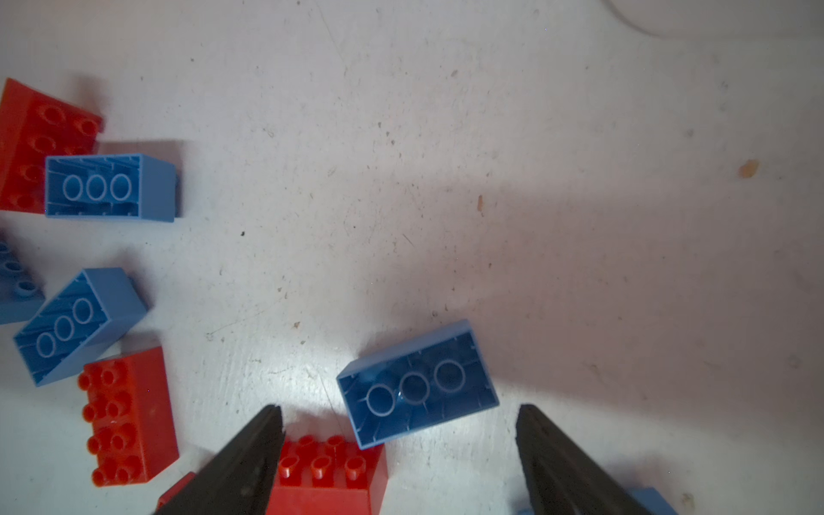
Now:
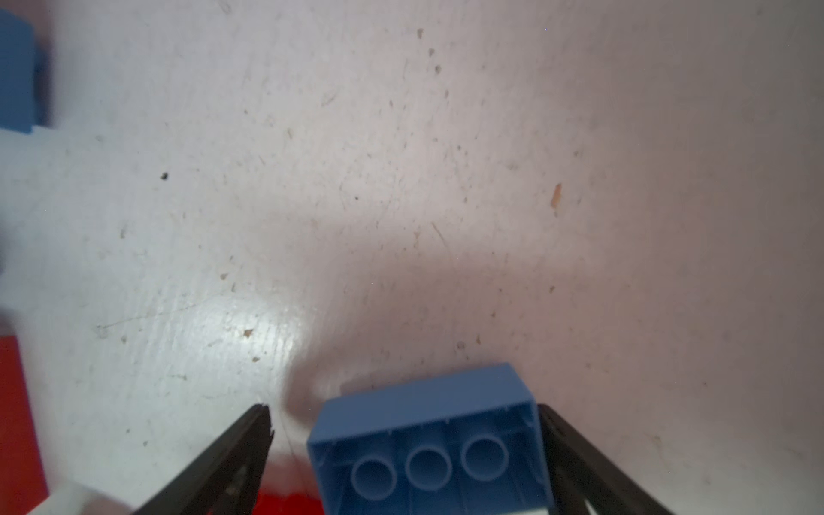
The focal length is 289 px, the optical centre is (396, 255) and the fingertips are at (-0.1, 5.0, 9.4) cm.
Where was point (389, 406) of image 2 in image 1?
[387, 355]
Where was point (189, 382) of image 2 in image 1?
[262, 363]
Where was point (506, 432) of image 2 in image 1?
[461, 357]
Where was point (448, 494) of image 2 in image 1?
[431, 406]
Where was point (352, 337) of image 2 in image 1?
[362, 318]
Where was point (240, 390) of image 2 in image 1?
[294, 365]
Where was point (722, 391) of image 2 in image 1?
[633, 322]
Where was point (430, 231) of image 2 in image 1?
[403, 240]
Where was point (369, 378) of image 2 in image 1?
[376, 345]
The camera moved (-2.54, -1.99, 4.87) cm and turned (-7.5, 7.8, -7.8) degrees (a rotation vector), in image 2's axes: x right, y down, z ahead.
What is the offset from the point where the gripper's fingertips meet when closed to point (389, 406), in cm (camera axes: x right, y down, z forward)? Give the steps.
Same point in image 1: (387, 355)
Lens distortion: small
With the camera's turn undone = (387, 355) rotated by (7.5, -7.8, 7.8) degrees = (338, 311)
Disparity in y = 311 − 406 = -95 px
Pixels from centre = 311 − 255 = 56 px
Depth = (focal length × move down − pixels from centre × move ahead) / disparity = (289 × (-1.99) − 56 × 4.87) / (-95) = (-575.11 − 272.72) / (-95) = -847.83 / (-95) = 8.9 cm
Right of the camera ≈ -0.2 cm
Down from the camera ≈ 4.4 cm
Offset = (right, down, depth) − fingertips = (-0.2, 4.4, 8.9) − (-0.1, 5.0, 9.4) = (-0.1, -0.6, -0.5) cm
Is that point where the fingertips would close? yes
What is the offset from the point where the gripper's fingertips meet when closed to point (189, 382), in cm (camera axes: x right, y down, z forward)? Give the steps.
Same point in image 1: (262, 363)
Lens distortion: small
With the camera's turn undone = (262, 363) rotated by (7.5, -7.8, 7.8) degrees = (205, 306)
Disparity in y = 306 − 382 = -76 px
Pixels from centre = 306 − 255 = 51 px
Depth = (focal length × move down − pixels from centre × move ahead) / disparity = (289 × (-1.99) − 51 × 4.87) / (-76) = (-575.11 − 248.37) / (-76) = -823.48 / (-76) = 10.8 cm
Right of the camera ≈ -7.7 cm
Down from the camera ≈ 4.4 cm
Offset = (right, down, depth) − fingertips = (-7.7, 4.4, 10.8) − (-0.1, 5.0, 9.4) = (-7.6, -0.6, 1.4) cm
Is that point where the fingertips would close? no
